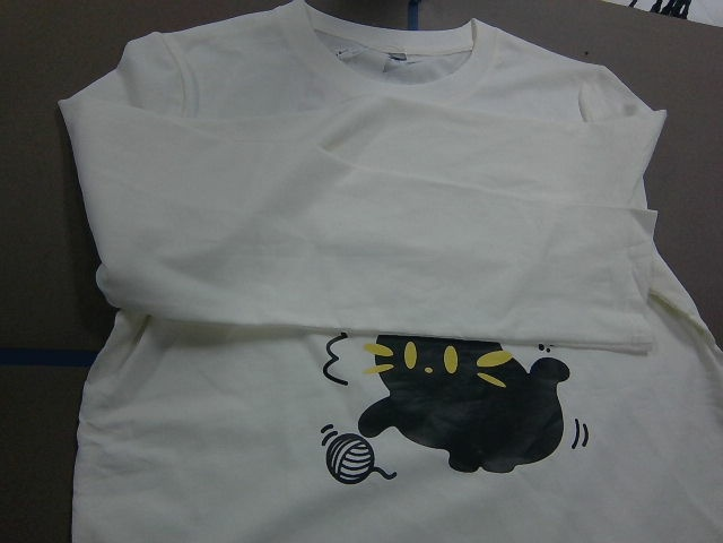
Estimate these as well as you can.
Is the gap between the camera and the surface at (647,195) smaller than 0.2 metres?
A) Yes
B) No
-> B
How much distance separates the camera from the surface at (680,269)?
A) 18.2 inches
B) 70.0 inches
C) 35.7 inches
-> A
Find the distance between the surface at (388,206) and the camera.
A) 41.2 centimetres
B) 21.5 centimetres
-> A
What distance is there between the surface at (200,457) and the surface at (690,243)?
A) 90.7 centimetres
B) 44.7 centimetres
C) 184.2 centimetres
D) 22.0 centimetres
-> B
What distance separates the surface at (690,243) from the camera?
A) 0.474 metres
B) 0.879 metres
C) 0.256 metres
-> A
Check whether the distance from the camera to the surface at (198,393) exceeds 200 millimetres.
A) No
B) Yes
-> B
